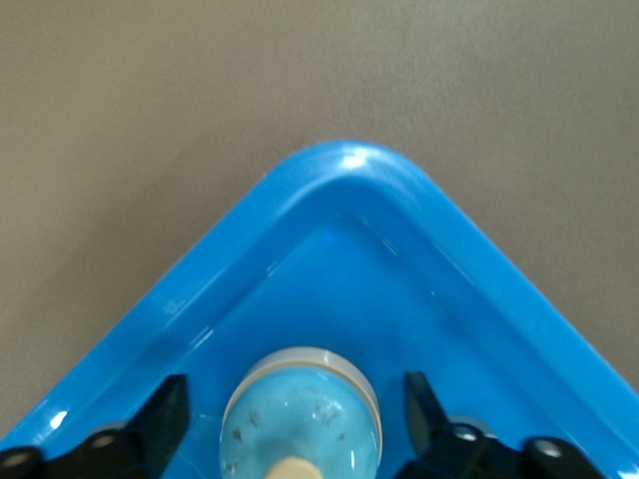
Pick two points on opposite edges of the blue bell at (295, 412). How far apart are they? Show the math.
Physical span ≈ 5.9 cm
Edge pixels: (225, 412), (379, 412)
Span in the image = 379 - 225 = 154 px
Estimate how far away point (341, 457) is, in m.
0.129
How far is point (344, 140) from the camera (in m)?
0.161
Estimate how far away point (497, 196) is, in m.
0.158
